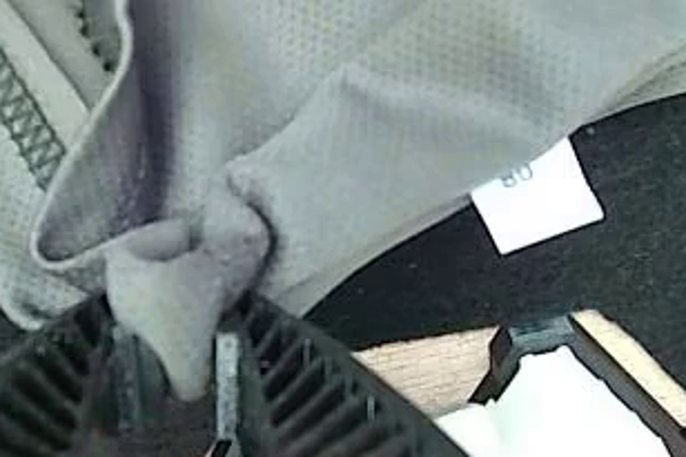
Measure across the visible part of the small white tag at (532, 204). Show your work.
Actual size ≈ 1.9 cm
Opposite edges: (485, 228), (585, 178)
Size in the image = √((585 - 485)² + (228 - 178)²) = 112 px
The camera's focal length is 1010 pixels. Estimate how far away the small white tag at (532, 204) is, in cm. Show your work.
Depth = focal length × actual size / size in the image = 1010 × 1.9 / 112 = 17.1 cm
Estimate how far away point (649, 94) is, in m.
0.16
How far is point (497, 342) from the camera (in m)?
0.20
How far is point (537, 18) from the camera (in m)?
0.14
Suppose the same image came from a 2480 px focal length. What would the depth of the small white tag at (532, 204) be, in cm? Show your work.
Depth = focal length × actual size / size in the image = 2480 × 1.9 / 112 = 42.1 cm
